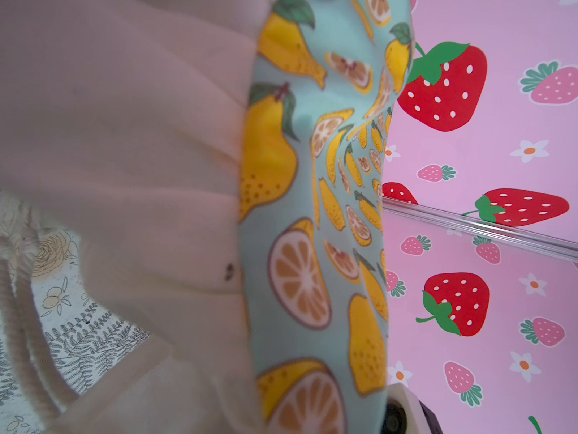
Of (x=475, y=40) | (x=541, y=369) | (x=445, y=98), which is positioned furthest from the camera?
(x=541, y=369)

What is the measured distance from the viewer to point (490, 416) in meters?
0.541

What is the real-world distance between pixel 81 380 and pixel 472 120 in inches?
29.59

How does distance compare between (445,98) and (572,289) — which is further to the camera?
(572,289)

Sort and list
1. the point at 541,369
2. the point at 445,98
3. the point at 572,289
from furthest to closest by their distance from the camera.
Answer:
the point at 572,289 → the point at 541,369 → the point at 445,98

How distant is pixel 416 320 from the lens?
0.667 metres

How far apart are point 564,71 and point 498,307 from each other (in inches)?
21.04

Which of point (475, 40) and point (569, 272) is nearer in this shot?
point (475, 40)

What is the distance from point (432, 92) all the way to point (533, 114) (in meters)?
0.188

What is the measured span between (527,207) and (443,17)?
516 mm

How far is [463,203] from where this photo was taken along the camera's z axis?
71.0 centimetres

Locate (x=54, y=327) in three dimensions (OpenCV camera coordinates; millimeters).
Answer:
(-199, 88, 210)

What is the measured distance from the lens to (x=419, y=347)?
25.01 inches

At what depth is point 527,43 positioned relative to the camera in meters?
0.391

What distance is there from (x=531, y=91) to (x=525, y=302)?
1.695 ft

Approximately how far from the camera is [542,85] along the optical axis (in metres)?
0.422

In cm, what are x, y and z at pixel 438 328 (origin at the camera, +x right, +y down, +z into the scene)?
(41.3, 28.9, 64.7)

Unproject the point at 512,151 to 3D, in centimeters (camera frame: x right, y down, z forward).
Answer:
(50.3, -13.8, 53.0)

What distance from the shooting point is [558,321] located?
23.46 inches

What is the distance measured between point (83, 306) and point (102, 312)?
2.1 centimetres

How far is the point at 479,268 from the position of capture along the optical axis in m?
0.694

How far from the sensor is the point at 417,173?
70.4cm

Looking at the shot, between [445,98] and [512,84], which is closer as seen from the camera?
[512,84]
